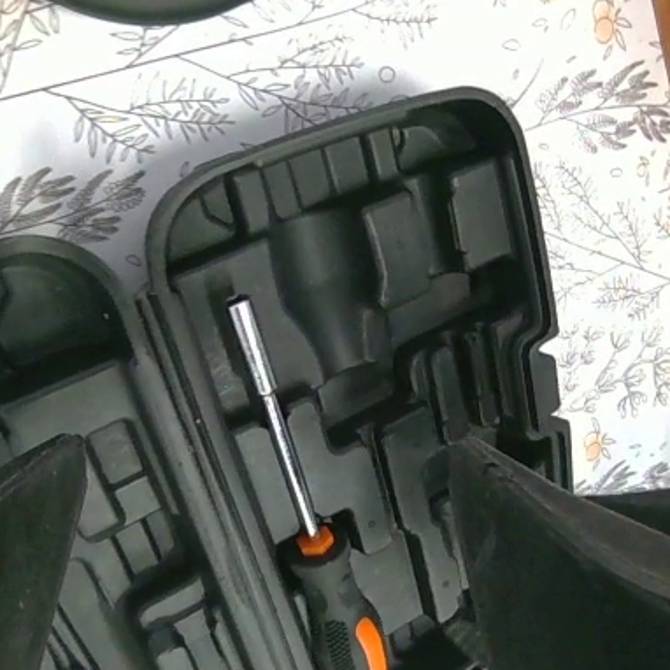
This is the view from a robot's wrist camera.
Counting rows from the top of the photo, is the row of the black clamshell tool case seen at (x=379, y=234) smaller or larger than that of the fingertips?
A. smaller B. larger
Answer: A
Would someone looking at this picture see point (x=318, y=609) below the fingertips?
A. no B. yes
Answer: B
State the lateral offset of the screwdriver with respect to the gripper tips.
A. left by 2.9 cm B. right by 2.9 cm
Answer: B
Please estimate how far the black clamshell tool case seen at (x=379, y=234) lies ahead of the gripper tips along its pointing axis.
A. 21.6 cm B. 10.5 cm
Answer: B
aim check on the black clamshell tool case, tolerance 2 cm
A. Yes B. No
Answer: B
